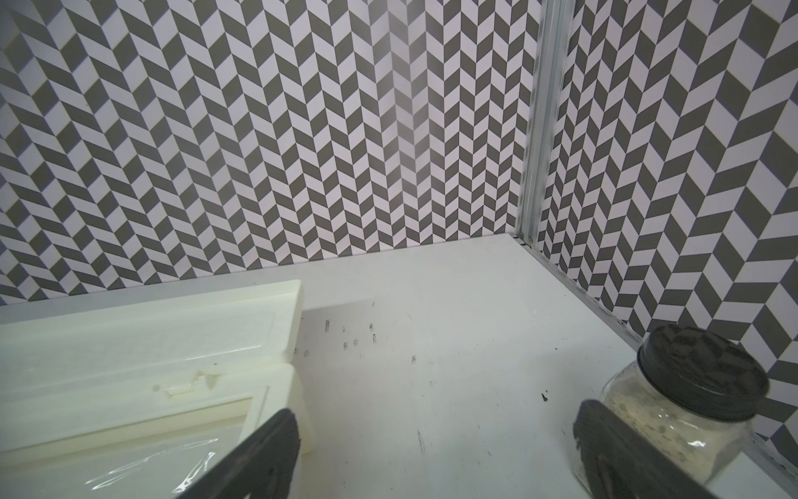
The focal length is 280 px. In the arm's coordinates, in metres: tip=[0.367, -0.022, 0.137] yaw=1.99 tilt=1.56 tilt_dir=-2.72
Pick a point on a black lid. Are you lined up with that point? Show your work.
Black lid: at (702, 371)
Spot straight below the gripper: below the image
Gap right in the image ≈ 0.134 m
Gap up in the image ≈ 0.032 m
Image right, in the arm's axes = (cos(yaw), sin(yaw)) = (cos(1.99), sin(1.99)) = (-0.407, 0.913)
Image up, in the arm's axes = (-sin(yaw), cos(yaw)) = (-0.913, -0.407)
Move = gap right × image right + gap up × image up = 0.134 × (-0.407, 0.913) + 0.032 × (-0.913, -0.407) = (-0.084, 0.109) m
New position = tip + move = (0.367, -0.022) + (-0.084, 0.109) = (0.283, 0.087) m
Length of the move = √((-0.084)² + 0.109²) = 0.138 m
Lined up (within 0.02 m)? 0.138 ≥ 0.02, so no
